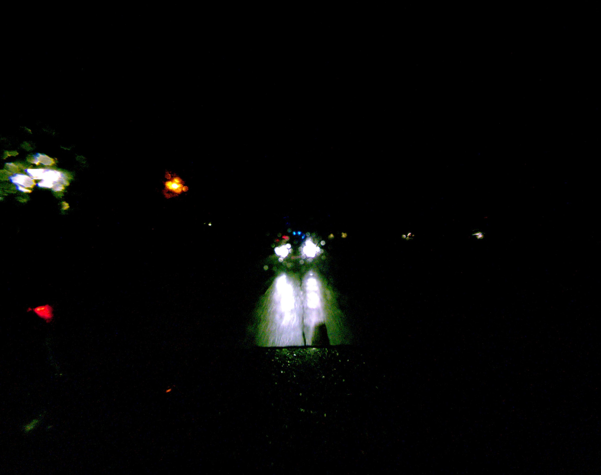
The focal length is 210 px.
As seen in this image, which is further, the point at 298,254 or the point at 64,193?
the point at 64,193

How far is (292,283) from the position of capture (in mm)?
7826

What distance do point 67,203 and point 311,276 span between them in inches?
1770

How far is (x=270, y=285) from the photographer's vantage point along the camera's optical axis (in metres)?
7.60

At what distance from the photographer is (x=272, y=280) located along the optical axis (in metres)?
8.39

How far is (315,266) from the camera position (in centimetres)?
1191

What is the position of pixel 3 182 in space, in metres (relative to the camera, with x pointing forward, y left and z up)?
(29.74, 41.97, 8.03)

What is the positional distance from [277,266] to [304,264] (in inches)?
63.6

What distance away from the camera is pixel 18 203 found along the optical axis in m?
30.0

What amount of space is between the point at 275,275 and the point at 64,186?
156 feet

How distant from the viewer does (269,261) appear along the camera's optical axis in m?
15.0

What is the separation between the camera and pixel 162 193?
5424 centimetres

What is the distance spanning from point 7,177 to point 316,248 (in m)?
45.9

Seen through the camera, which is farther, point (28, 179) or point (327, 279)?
point (28, 179)

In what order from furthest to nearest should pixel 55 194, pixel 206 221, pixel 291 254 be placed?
pixel 55 194, pixel 206 221, pixel 291 254

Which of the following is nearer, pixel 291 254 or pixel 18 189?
pixel 291 254

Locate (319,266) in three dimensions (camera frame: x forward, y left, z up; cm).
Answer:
(1164, -97, -145)

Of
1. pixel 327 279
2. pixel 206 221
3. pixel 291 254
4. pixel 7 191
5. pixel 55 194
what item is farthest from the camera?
pixel 55 194

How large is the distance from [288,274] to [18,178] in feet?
153

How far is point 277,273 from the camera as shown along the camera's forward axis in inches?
391

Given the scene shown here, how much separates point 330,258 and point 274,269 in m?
5.59

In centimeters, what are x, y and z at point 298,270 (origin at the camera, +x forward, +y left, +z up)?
(1100, 18, -160)

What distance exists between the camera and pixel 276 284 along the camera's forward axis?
25.2 feet
